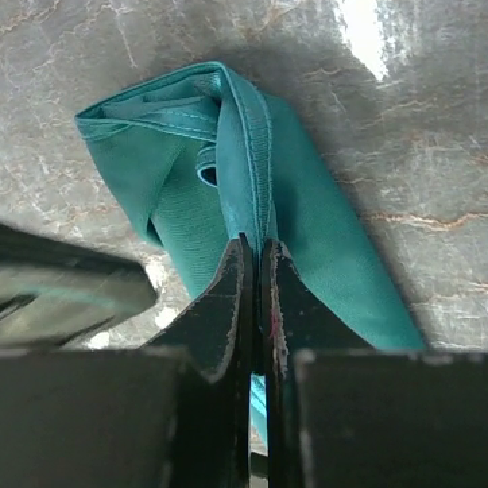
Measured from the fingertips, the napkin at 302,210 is 4 cm away.
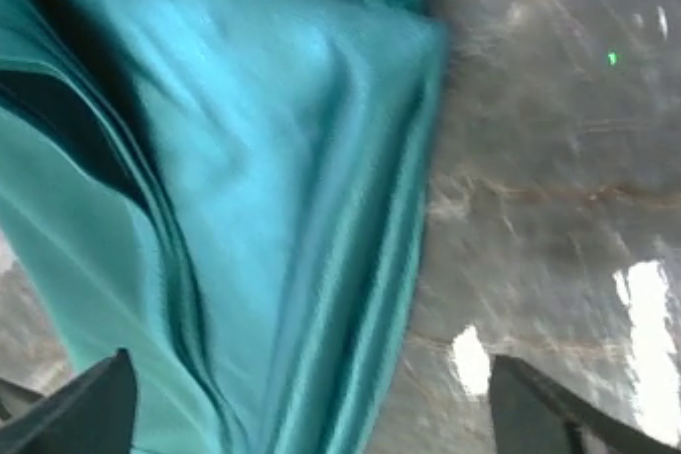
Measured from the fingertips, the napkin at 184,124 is 6 cm away.
